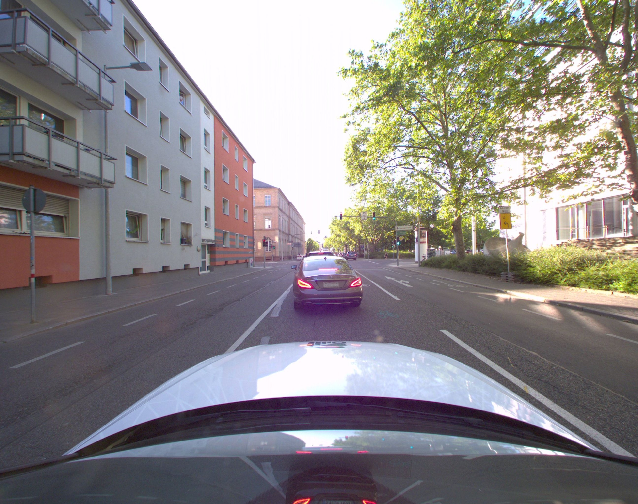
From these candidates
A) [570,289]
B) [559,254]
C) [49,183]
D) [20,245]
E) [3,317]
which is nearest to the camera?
[3,317]

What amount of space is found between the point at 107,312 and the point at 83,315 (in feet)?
1.72

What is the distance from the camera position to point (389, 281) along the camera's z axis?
40.7 feet

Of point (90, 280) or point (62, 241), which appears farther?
point (90, 280)

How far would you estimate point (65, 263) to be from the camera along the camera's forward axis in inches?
307

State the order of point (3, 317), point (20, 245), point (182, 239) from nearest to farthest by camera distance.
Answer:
point (3, 317)
point (20, 245)
point (182, 239)

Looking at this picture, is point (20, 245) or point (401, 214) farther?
point (401, 214)

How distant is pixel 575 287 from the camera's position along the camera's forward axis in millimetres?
8364

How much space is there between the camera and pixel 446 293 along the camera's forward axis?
8.72m

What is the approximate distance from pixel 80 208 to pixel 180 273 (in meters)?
6.52

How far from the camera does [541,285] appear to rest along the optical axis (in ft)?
30.9

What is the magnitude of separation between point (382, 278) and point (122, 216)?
42.8 ft

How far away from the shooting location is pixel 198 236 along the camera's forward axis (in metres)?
15.8

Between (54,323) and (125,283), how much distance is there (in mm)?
5203

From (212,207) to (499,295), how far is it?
1813cm

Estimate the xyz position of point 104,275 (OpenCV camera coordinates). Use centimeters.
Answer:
(-838, 95, 916)

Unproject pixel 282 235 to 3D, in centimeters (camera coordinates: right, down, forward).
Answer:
(-836, -311, 4886)

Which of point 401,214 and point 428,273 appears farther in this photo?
point 401,214

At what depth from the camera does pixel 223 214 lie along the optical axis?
65.2 feet

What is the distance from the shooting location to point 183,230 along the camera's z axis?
14.8 m

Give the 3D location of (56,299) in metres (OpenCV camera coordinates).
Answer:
(-8.60, 1.55, 7.69)

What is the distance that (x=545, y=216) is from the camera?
78.0 feet

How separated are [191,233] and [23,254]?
27.9ft
